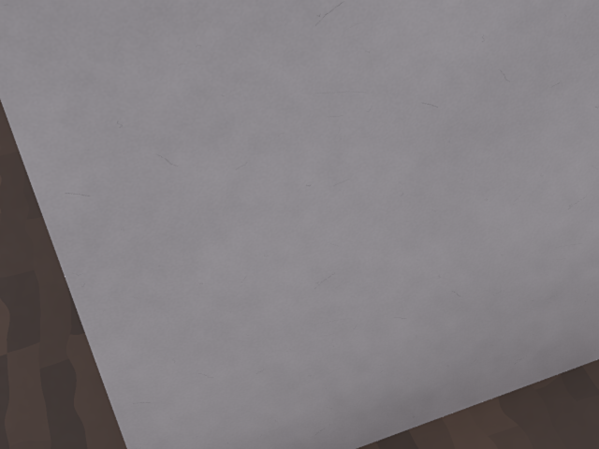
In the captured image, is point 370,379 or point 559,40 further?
point 370,379

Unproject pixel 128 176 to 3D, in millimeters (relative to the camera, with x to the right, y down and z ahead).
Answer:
(-39, -11, 172)

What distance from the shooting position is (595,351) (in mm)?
333

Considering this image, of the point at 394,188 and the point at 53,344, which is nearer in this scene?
the point at 394,188

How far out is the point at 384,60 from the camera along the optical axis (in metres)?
0.176

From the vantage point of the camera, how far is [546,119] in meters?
0.212

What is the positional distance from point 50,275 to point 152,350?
18.1cm

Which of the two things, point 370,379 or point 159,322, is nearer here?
point 159,322

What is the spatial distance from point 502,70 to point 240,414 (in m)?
0.144

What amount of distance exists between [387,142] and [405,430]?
16.4 centimetres

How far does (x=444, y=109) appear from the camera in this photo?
195 mm

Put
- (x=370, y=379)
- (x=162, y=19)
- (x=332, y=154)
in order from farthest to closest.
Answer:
(x=370, y=379), (x=332, y=154), (x=162, y=19)

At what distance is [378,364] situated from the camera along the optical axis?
271mm

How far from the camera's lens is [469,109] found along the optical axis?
19.8cm

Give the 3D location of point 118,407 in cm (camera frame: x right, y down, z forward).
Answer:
(-5.5, 5.6, 23.1)

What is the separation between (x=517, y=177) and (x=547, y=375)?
5.51 inches

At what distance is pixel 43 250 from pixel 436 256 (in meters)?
0.233

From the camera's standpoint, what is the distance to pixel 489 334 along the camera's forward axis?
28.6cm

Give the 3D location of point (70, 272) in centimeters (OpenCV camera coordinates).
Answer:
(-5.6, 1.2, 18.5)

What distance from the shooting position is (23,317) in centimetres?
36.0

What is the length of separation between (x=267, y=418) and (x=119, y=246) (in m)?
0.109

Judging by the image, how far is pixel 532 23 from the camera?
0.608 feet

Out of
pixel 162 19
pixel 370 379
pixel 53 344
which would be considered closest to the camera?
pixel 162 19
